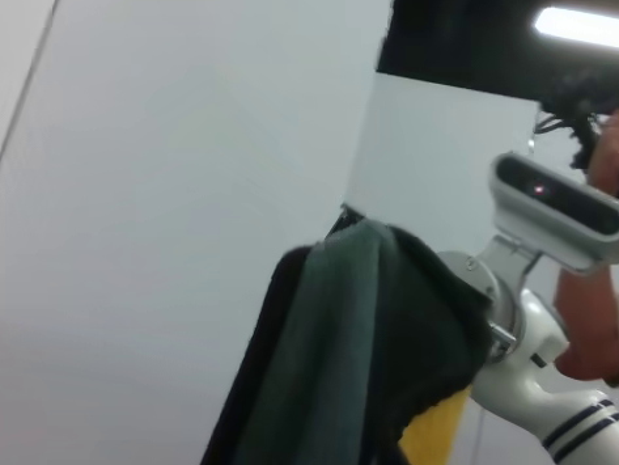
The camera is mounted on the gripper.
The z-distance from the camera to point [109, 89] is 95.3cm.
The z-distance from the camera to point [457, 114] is 144.7cm.
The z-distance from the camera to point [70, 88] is 94.7cm.
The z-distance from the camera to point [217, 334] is 92.1cm.
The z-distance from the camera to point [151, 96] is 95.8cm.
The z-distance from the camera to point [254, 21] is 99.1cm.
